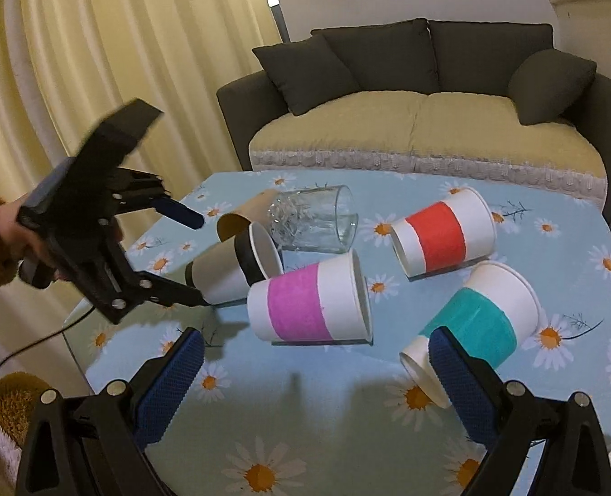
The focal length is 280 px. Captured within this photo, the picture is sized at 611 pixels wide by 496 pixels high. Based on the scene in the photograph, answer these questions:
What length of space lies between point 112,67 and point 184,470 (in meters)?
1.08

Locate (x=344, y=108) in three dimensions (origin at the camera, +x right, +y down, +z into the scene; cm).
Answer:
(13.2, -48.3, 86.8)

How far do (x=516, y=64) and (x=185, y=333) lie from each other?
1200 mm

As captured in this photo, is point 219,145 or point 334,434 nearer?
point 334,434

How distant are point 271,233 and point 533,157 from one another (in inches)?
24.94

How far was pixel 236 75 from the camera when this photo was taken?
3.665 ft

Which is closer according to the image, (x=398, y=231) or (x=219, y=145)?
(x=398, y=231)

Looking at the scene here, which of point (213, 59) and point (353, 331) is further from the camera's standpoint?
point (213, 59)

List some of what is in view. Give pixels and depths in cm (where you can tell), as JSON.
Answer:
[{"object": "red-banded cup", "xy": [445, 239], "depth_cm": 22.2}, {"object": "pink-banded cup", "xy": [311, 302], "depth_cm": 19.5}, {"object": "yellow cover", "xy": [426, 131], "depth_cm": 64.3}, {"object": "teal-banded cup", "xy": [476, 321], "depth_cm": 14.3}, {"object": "daisy tablecloth", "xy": [318, 416], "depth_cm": 18.3}, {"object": "plain brown cup", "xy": [245, 217]}]

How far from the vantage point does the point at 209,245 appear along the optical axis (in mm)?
399

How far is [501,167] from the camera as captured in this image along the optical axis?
53.1cm

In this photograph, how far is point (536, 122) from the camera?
0.51 meters

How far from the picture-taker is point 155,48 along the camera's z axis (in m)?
0.74

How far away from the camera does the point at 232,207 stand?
1.553 feet

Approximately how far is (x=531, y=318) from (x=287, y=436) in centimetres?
19.5

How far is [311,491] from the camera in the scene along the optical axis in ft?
0.45

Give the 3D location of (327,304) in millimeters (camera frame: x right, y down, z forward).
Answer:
(15, 40, 191)

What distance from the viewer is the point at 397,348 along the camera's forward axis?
0.687 feet
